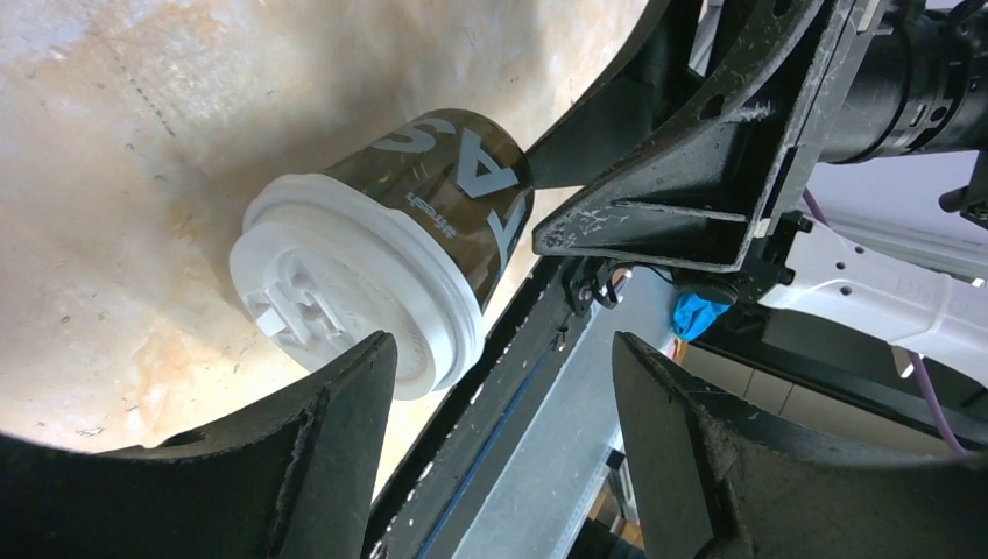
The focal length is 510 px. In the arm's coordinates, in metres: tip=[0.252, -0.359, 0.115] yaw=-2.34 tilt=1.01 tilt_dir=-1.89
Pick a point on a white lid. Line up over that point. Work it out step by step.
White lid: at (344, 274)
Spot straight below the gripper: (477, 334)
Offset right in the picture ≈ -0.024 m
Offset up in the picture ≈ 0.023 m
Picture right, in the arm's axes = (cos(yaw), sin(yaw)) = (cos(-2.34), sin(-2.34)) = (-0.696, -0.718)
Picture up, in the arm's axes = (-sin(yaw), cos(yaw)) = (0.718, -0.696)
Move = offset right × picture right + offset up × picture up = -0.024 × (-0.696, -0.718) + 0.023 × (0.718, -0.696) = (0.033, 0.001) m
Goal = tip + move = (0.252, -0.359) + (0.033, 0.001) = (0.285, -0.358) m
Distance to move = √(0.033² + 0.001²) = 0.033 m
Lined up already (within 0.02 m)? 0.033 ≥ 0.02, so no
